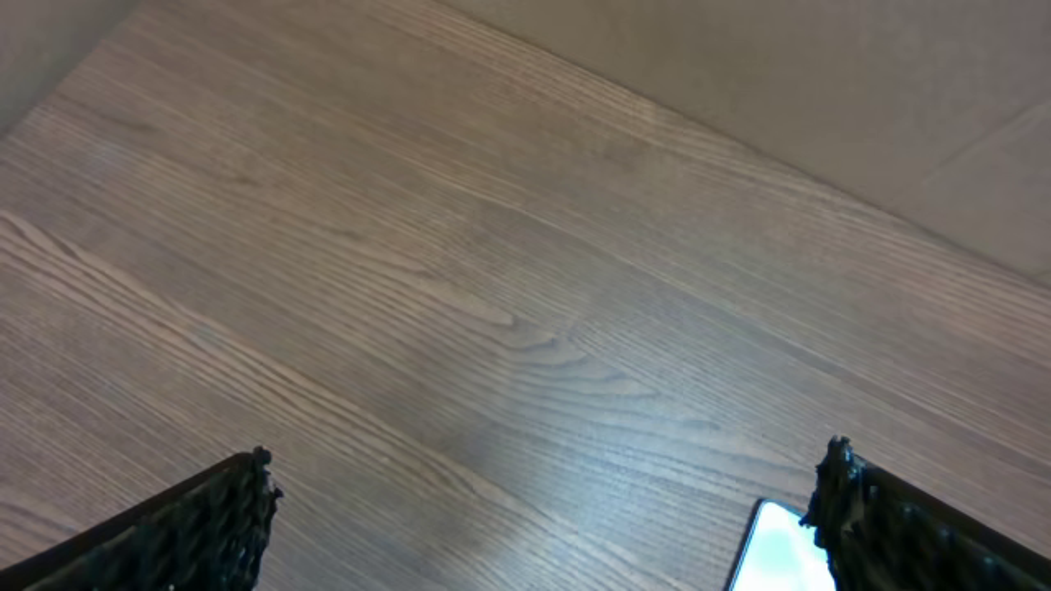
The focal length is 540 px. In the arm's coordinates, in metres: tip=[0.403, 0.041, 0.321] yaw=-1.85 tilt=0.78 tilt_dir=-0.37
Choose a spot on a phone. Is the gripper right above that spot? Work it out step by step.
Phone: pixel (782, 565)
Where the gripper would land: (486, 475)
Gap right in the picture ~ 0.221 m
Gap up in the picture ~ -0.064 m
Picture right, in the arm's axes = (cos(yaw), sin(yaw)) = (cos(-1.85), sin(-1.85)) = (-0.276, -0.961)
Picture up, in the arm's axes = (-sin(yaw), cos(yaw)) = (0.961, -0.276)
Move = gap right * picture right + gap up * picture up = 0.221 * (-0.276, -0.961) + (-0.064) * (0.961, -0.276) = (-0.122, -0.195) m
Goal = tip + move = (0.403, 0.041) + (-0.122, -0.195) = (0.281, -0.154) m
Length of the move = sqrt((-0.122)**2 + (-0.195)**2) = 0.230 m
Lined up (within 0.02 m)? 0.230 >= 0.02, so no
